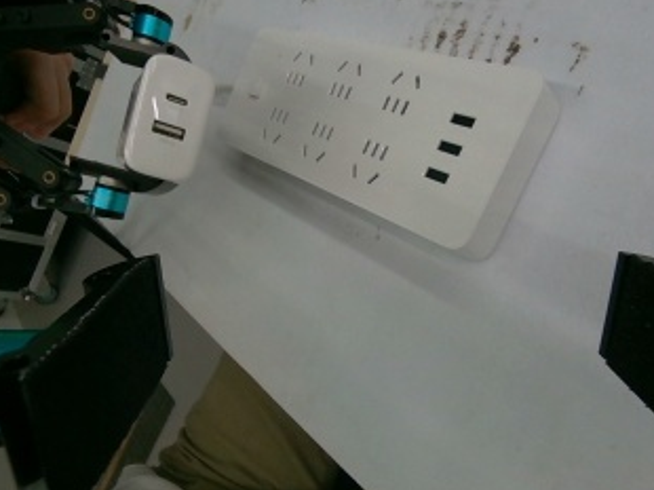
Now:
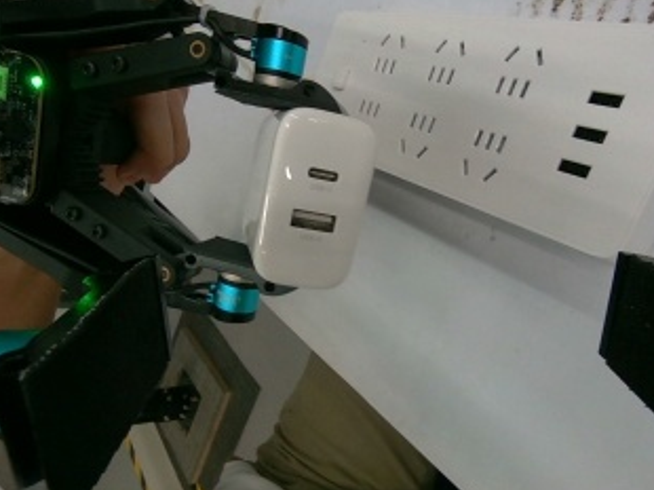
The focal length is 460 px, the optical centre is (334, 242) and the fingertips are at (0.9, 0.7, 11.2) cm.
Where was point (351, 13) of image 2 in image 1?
[271, 30]
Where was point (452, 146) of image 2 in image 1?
[345, 153]
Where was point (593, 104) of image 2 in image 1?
[454, 123]
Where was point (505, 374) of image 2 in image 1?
[382, 357]
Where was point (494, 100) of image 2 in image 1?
[381, 115]
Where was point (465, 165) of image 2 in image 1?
[354, 170]
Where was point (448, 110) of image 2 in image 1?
[344, 122]
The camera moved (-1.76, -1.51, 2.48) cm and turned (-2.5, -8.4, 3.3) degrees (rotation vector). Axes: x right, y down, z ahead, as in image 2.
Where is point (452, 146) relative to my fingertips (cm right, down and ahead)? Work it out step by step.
Same point in image 1: (345, 153)
Lens distortion: small
With the camera's turn undone = (345, 153) rotated by (2.5, 8.4, -3.3) degrees = (408, 128)
Parallax in x = 408 − 452 = -44 px
Pixels from centre = 408 − 334 = 74 px
Depth = (focal length × move right − pixels from centre × move ahead) ÷ parallax = (460 × (-1.76) − 74 × 2.48) ÷ (-44) = (-809.6 − 183.52) ÷ (-44) = -993.12 ÷ (-44) = 22.6 cm
Right of the camera = (x − centre x) × depth ÷ focal length = (452 − 334) × 22.6 ÷ 460 = 5.8 cm
Down from the camera = (y − centre y) × depth ÷ focal length = (146 − 242) × 22.6 ÷ 460 = -4.7 cm
From the fingertips = (right, down, depth) − fingertips = (5.8, -4.7, 22.6) − (0.9, 0.7, 11.2) = (4.9, -5.4, 11.4) cm
Between the fingers? no
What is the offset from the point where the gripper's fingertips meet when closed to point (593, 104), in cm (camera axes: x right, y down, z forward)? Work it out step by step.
Same point in image 1: (454, 123)
Lens distortion: small
With the camera's turn undone = (454, 123) rotated by (2.5, 8.4, -3.3) degrees = (523, 85)
Parallax in x = 523 − 593 = -70 px
Pixels from centre = 523 − 334 = 189 px
Depth = (focal length × move right − pixels from centre × move ahead) ÷ parallax = (460 × (-1.76) − 189 × 2.48) ÷ (-70) = (-809.6 − 468.72) ÷ (-70) = -1278.32 ÷ (-70) = 18.3 cm
Right of the camera = (x − centre x) × depth ÷ focal length = (593 − 334) × 18.3 ÷ 460 = 10.3 cm
Down from the camera = (y − centre y) × depth ÷ focal length = (104 − 242) × 18.3 ÷ 460 = -5.5 cm
From the fingertips = (right, down, depth) − fingertips = (10.3, -5.5, 18.3) − (0.9, 0.7, 11.2) = (9.4, -6.2, 7.1) cm
Between the fingers? no
